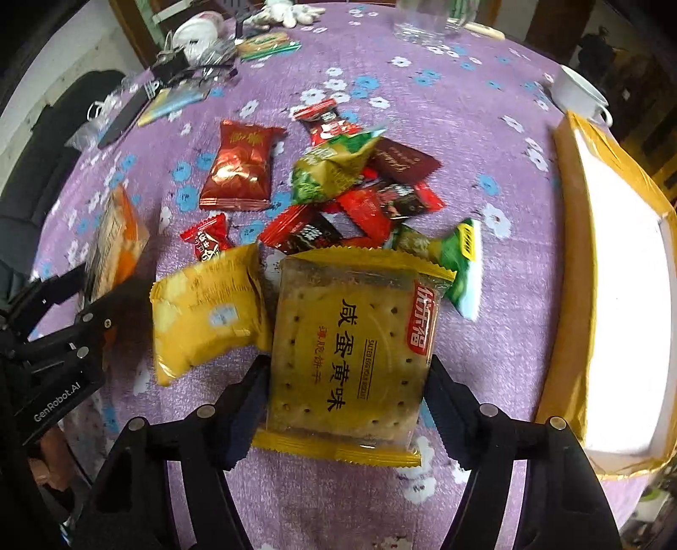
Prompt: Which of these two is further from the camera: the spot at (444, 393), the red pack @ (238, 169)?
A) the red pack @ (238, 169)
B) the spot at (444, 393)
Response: A) the red pack @ (238, 169)

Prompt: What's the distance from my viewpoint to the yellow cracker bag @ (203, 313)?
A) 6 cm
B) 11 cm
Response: B) 11 cm

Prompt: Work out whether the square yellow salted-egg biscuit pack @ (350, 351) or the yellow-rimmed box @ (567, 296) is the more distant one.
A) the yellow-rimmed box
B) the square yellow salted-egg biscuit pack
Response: A) the yellow-rimmed box

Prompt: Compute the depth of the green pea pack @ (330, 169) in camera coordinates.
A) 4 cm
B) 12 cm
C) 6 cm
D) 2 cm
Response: B) 12 cm

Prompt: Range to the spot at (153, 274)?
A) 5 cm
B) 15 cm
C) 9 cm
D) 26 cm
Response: B) 15 cm

